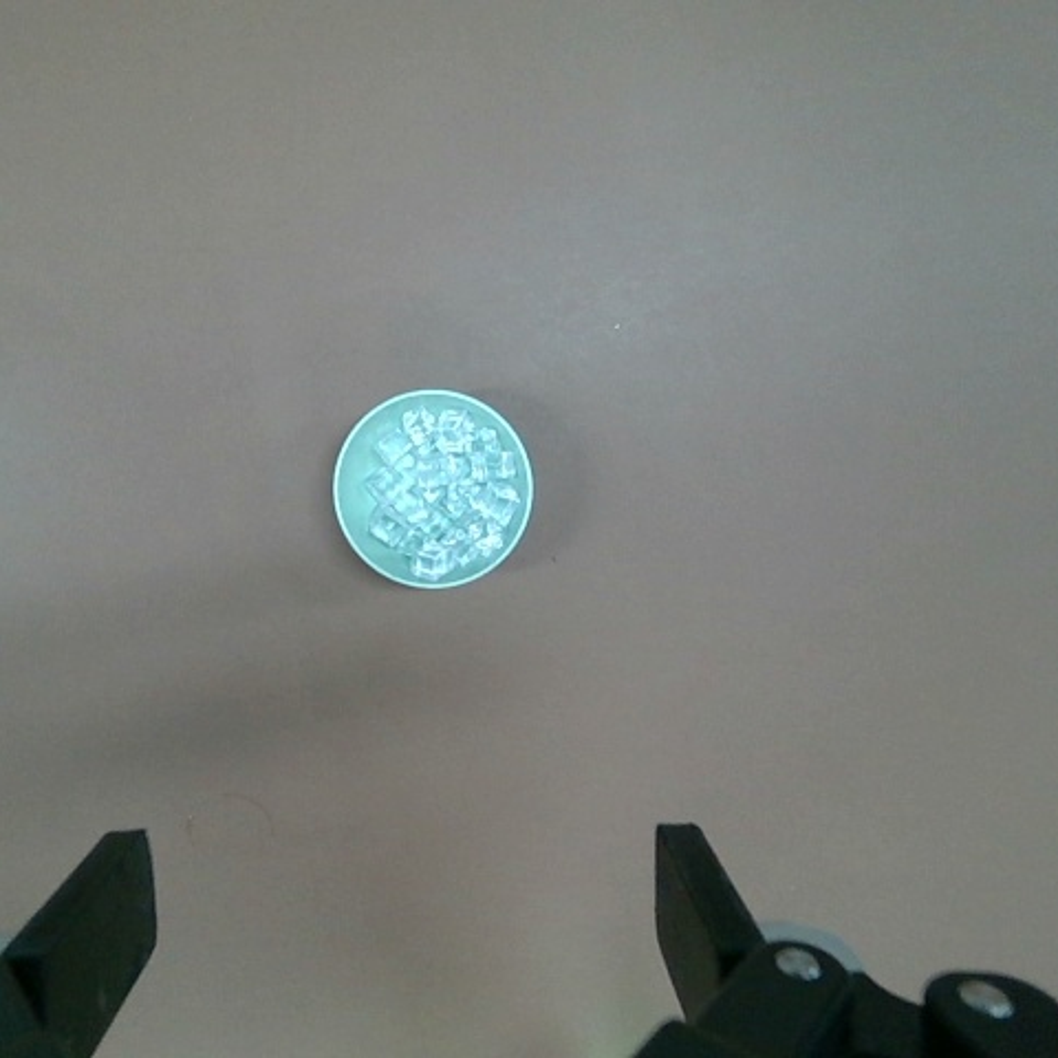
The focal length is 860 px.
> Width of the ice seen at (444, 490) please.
9.7 cm.
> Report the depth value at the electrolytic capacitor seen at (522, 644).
Can't see any electrolytic capacitor.
